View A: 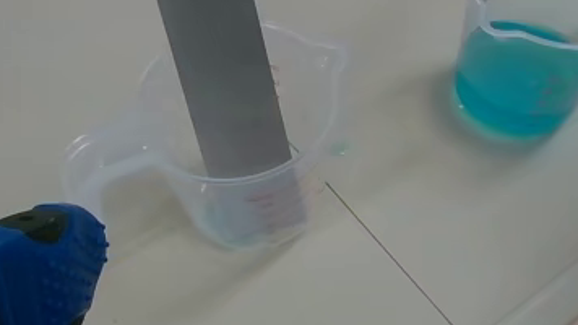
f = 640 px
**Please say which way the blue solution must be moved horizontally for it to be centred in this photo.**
left

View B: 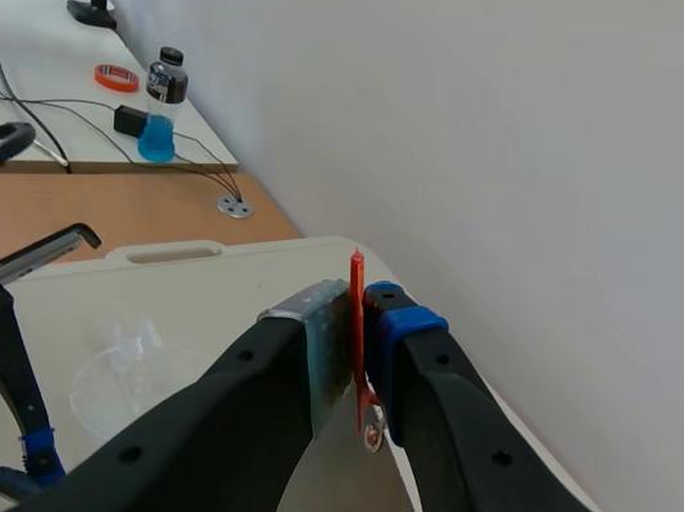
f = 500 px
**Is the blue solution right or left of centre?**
left

